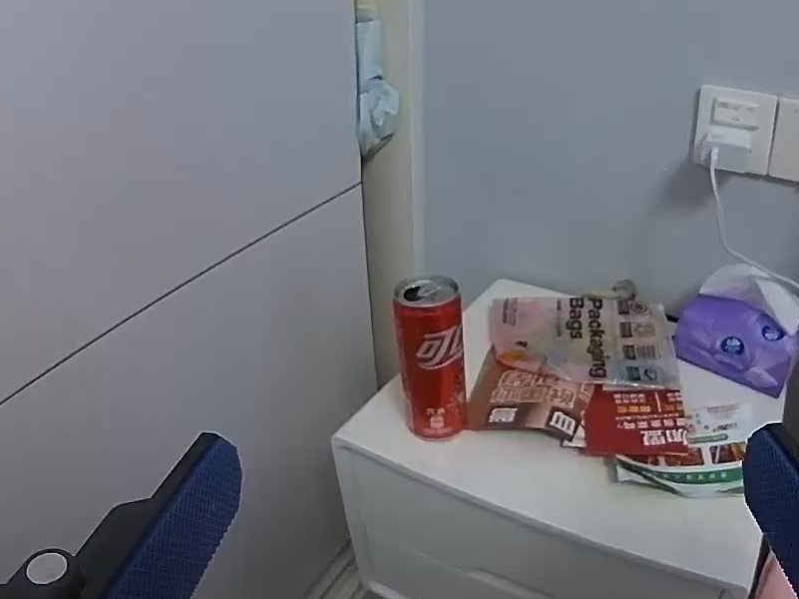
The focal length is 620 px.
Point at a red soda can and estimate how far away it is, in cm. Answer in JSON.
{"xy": [430, 359], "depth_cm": 49.7}
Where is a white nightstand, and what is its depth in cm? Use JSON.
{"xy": [495, 502], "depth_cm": 47.9}
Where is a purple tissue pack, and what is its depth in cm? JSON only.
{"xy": [742, 337], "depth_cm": 60.1}
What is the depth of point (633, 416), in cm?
55.6
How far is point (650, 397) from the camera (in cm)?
57.9
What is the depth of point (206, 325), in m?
0.540
